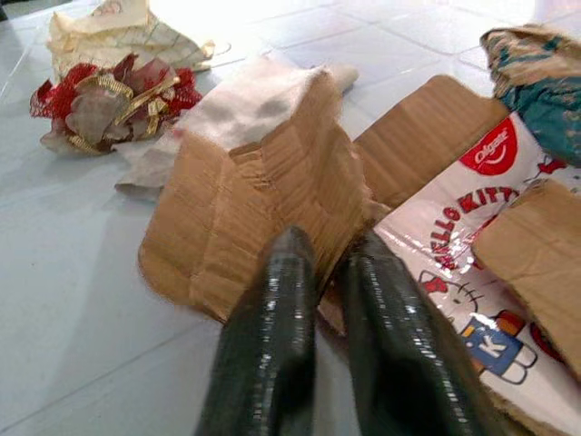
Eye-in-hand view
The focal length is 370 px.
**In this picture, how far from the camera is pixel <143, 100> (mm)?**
roughly 186 mm

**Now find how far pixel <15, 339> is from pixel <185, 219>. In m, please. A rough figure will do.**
roughly 0.06 m

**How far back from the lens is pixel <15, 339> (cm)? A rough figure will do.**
roughly 11 cm

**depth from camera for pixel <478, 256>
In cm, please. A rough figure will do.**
roughly 10 cm

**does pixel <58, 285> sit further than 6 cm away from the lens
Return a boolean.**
true

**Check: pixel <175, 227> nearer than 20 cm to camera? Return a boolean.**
true

